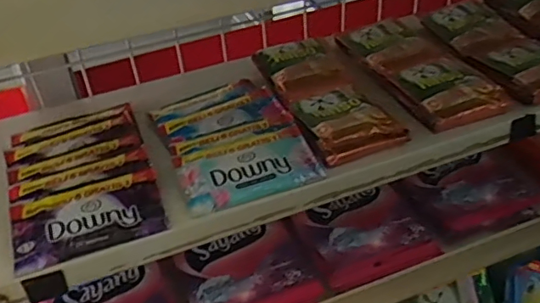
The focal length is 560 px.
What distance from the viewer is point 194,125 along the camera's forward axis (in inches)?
20.34

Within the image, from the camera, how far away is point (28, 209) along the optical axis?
1.429 feet

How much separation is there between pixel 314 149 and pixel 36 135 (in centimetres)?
26.6

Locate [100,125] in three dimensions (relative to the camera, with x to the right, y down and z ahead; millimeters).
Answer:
(-157, -24, 516)

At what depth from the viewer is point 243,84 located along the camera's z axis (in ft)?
1.859

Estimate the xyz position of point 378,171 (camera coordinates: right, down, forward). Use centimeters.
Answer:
(9.2, 1.7, 47.1)

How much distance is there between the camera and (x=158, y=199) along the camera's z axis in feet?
1.451

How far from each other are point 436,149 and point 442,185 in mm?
170

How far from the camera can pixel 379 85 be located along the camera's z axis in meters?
0.548

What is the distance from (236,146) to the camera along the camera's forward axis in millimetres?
487

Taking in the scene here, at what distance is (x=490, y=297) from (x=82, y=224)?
0.650m

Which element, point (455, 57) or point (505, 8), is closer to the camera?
point (455, 57)

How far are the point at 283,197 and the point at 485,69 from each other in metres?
0.252

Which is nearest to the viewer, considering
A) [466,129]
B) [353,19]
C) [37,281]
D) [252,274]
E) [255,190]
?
[37,281]

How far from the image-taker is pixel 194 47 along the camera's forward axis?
599mm

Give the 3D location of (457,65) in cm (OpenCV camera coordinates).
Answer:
(18.3, -8.4, 54.5)

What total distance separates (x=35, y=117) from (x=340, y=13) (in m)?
0.347

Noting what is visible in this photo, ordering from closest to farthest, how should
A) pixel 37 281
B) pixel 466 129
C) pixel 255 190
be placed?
pixel 37 281
pixel 255 190
pixel 466 129

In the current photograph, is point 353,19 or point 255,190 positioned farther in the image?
point 353,19

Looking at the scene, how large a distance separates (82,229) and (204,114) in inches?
6.60

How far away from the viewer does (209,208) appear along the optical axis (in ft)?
1.430

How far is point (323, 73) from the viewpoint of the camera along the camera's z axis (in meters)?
0.564

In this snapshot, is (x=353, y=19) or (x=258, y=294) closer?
(x=258, y=294)
